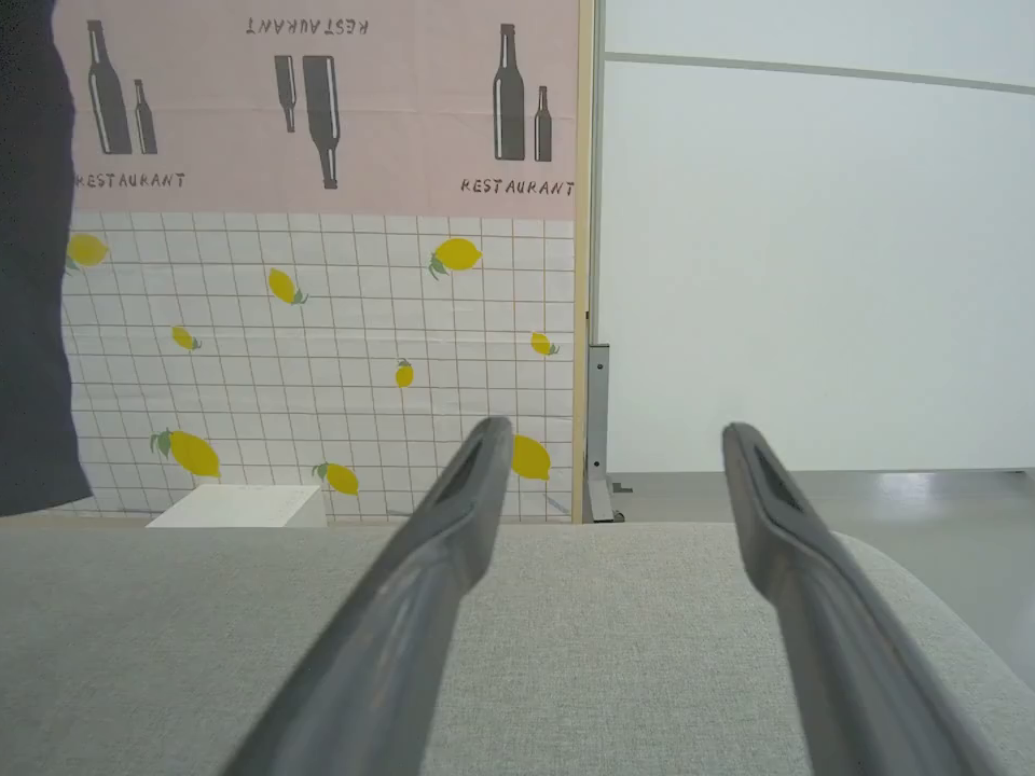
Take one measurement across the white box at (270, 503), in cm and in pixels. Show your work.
Physical size ≈ 23.7 cm
Opposite edges: (175, 503), (323, 503)
Size in the image = 323 − 175 = 148 px
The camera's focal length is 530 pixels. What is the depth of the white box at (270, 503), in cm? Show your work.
Distance = focal length × physical size ÷ size in the image = 530 × 23.7 ÷ 148 = 84.9 cm
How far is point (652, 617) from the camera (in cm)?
35.9
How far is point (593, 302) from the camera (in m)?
1.029
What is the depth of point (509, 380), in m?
0.907
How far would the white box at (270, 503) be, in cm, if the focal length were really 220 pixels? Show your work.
Distance = focal length × physical size ÷ size in the image = 220 × 23.7 ÷ 148 = 35.2 cm
